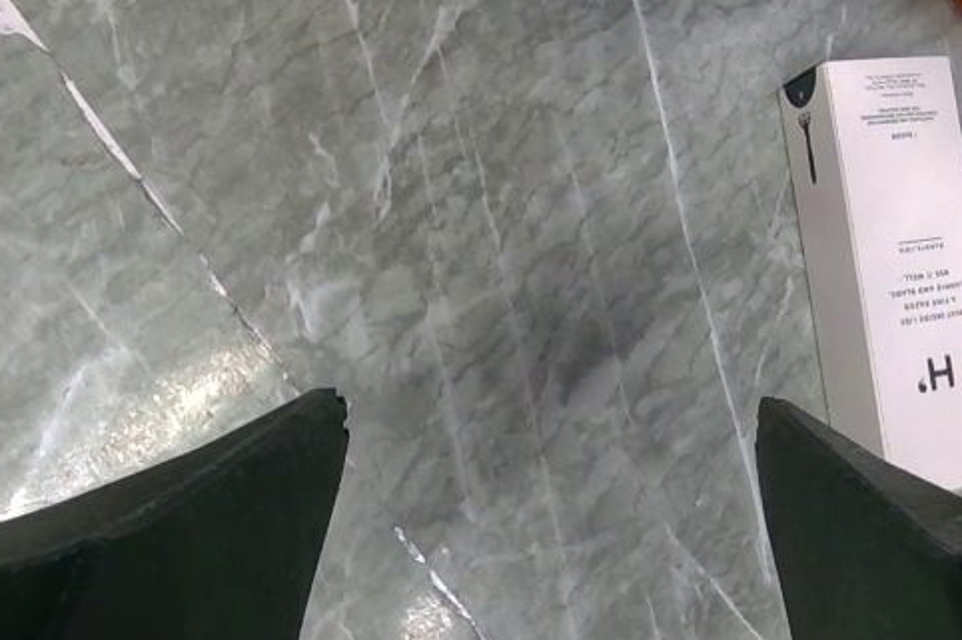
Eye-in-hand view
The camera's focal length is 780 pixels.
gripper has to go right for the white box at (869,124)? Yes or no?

Yes

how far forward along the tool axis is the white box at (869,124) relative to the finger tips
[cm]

15.9 cm

